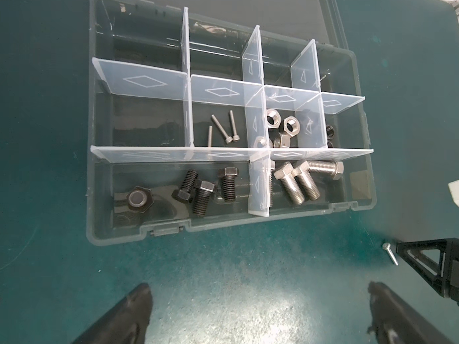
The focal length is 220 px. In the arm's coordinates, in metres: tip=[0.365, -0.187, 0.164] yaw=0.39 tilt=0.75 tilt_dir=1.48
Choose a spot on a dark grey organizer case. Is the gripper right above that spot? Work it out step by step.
Dark grey organizer case: at (367, 172)
Spot straight below the gripper: (199, 251)
Offset right in the image ~ 0.200 m
Offset up in the image ~ 0.084 m
Image right, in the arm's axes = (cos(yaw), sin(yaw)) = (cos(0.39), sin(0.39)) = (0.925, 0.380)
Image up, in the arm's axes = (-sin(yaw), cos(yaw)) = (-0.380, 0.925)
Move = offset right * image right + offset up * image up = 0.200 * (0.925, 0.380) + 0.084 * (-0.380, 0.925) = (0.153, 0.154) m
New position = tip + move = (0.365, -0.187) + (0.153, 0.154) = (0.518, -0.033) m
Distance to move = sqrt(0.153**2 + 0.154**2) = 0.217 m
Lined up (within 0.02 m)? 0.217 >= 0.02, so no
